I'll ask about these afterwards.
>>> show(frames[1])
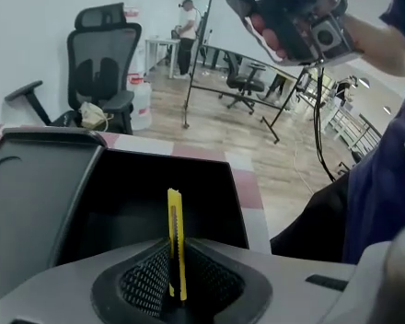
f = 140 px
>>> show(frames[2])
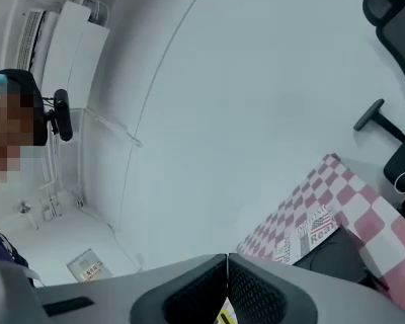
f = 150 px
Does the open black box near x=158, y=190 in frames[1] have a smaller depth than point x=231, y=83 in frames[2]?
yes
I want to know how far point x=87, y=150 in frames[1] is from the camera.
8.7 centimetres
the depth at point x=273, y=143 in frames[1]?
179.1 centimetres
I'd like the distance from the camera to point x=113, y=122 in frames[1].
63.0 centimetres
